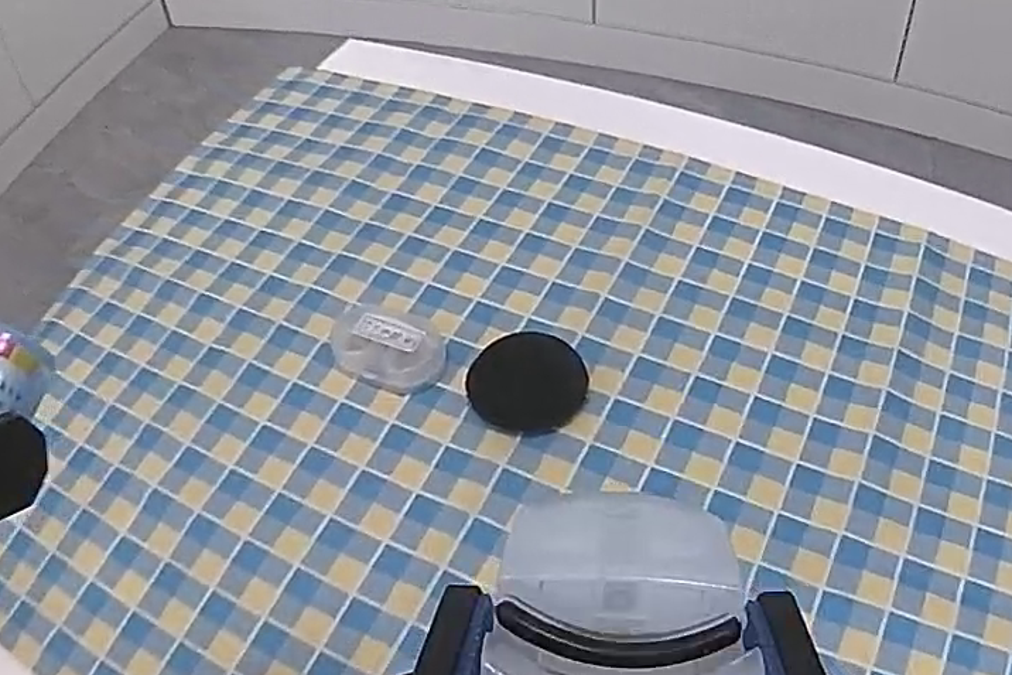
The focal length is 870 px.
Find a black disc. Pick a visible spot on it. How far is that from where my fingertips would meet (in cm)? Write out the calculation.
Where the fingertips would meet: pixel (615, 630), depth ≈ 12.9 cm
Black disc: pixel (530, 382), depth ≈ 40.0 cm
Forward = object depth - fingertip depth = 40.0 - 12.9 = 27.1 cm
Right of the fingertips ≈ -3.7 cm
Down from the fingertips ≈ -4.0 cm
Total distance = sqrt(forward^2 + right^2 + down^2) = sqrt(27.1^2 + (-3.7)^2 + (-4.0)^2) = 27.6 cm
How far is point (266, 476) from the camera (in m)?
0.379
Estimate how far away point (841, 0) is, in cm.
112.3
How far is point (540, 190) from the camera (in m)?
0.490
